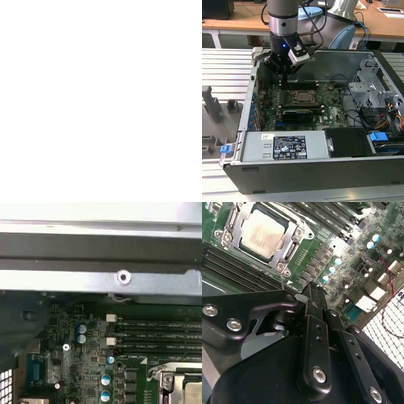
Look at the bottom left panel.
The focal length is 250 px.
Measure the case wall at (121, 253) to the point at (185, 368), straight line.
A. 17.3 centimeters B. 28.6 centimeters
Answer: A
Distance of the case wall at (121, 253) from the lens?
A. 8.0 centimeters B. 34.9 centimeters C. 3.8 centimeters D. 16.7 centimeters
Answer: A
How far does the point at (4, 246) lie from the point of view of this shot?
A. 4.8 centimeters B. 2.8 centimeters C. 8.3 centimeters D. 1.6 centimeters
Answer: C
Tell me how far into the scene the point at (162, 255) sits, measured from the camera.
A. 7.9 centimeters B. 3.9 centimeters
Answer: A
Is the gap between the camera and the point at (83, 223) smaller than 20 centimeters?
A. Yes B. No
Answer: B
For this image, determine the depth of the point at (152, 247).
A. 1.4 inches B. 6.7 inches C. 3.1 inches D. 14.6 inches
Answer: C
